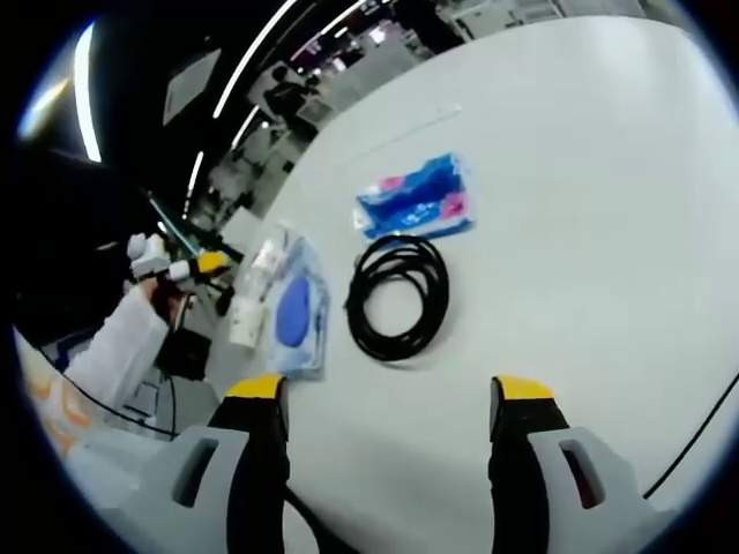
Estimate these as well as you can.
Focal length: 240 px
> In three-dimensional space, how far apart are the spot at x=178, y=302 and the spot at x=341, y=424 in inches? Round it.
13 inches
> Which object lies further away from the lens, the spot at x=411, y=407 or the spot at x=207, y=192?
The spot at x=207, y=192
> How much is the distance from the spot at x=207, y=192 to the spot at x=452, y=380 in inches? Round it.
209 inches
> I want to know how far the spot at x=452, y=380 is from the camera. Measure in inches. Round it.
6 inches
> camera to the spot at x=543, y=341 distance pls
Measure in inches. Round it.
5 inches
